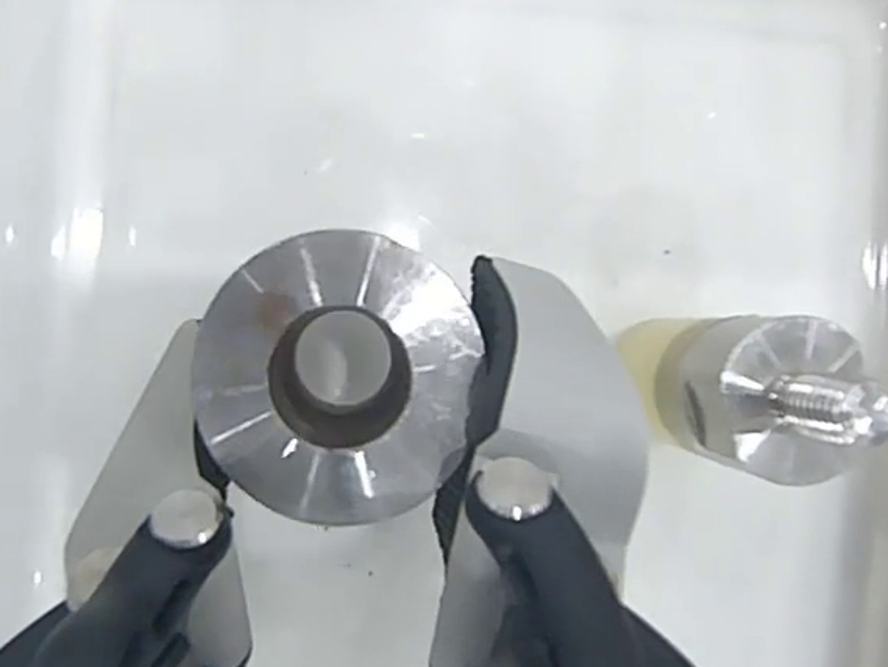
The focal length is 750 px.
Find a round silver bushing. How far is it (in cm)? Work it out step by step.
Position in the image: (340, 349)
Endpoints: (307, 520), (360, 231)
Apparent size = sqrt((360 - 307)^2 + (520 - 231)^2) = 294 px
Actual size ≈ 3.9 cm
Distance from the camera = focal length * actual size / apparent size = 750 * 3.9 / 294 = 9.9 cm
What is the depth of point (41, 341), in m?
0.148
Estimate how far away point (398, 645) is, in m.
0.154
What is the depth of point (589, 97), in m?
0.151
